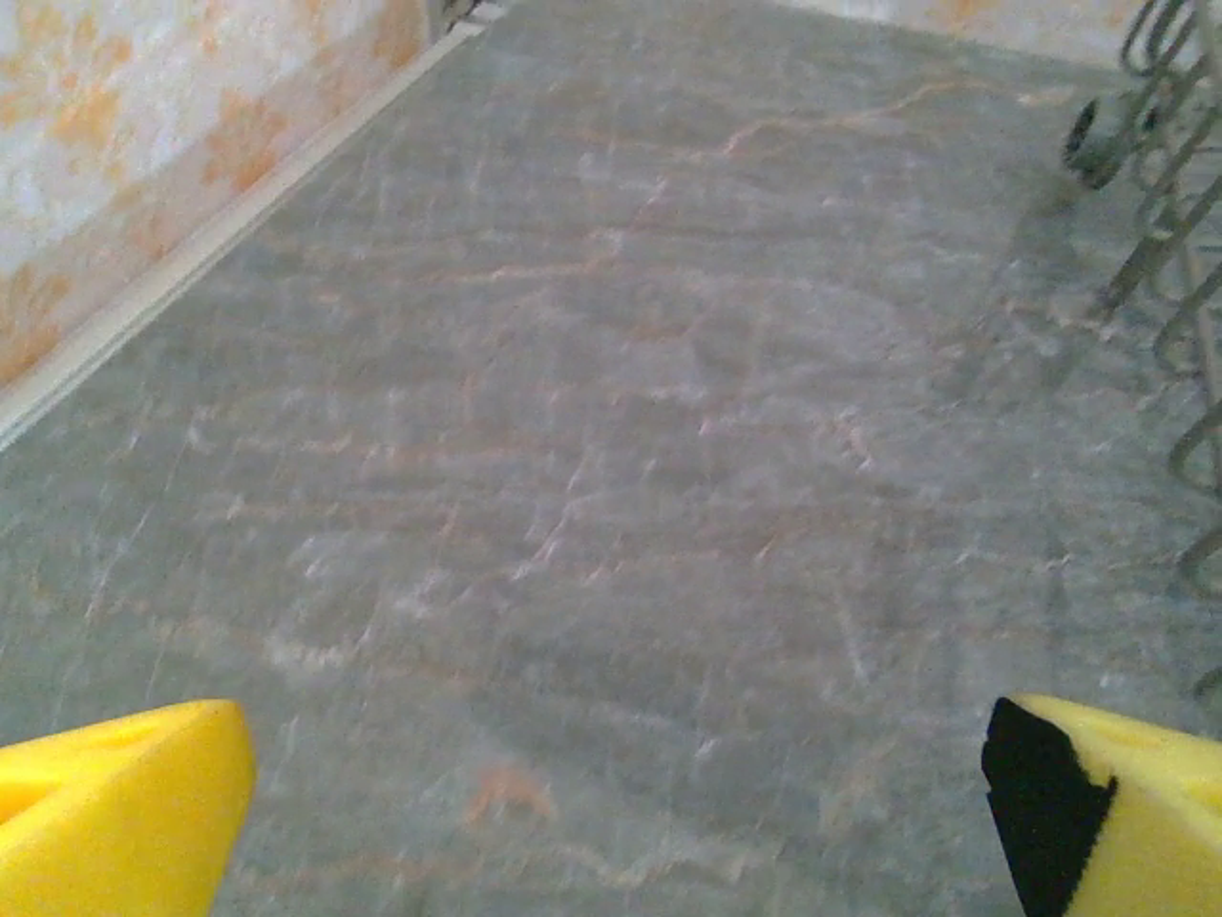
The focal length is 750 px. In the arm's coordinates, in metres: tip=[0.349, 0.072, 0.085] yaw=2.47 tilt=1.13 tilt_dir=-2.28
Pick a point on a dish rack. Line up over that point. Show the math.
Dish rack: at (1186, 253)
Going straight down, the gripper lands at: (585, 863)
Offset right in the image ≈ 0.216 m
Offset up in the image ≈ 0.200 m
Image right, in the arm's axes = (cos(yaw), sin(yaw)) = (cos(2.47), sin(2.47)) = (-0.783, 0.622)
Image up, in the arm's axes = (-sin(yaw), cos(yaw)) = (-0.622, -0.783)
Move = offset right × image right + offset up × image up = 0.216 × (-0.783, 0.622) + 0.200 × (-0.622, -0.783) = (-0.294, -0.022) m
New position = tip + move = (0.349, 0.072) + (-0.294, -0.022) = (0.055, 0.050) m
Length of the move = √((-0.294)² + (-0.022)²) = 0.295 m
Already lined up (within 0.02 m)? 0.295 ≥ 0.02, so no
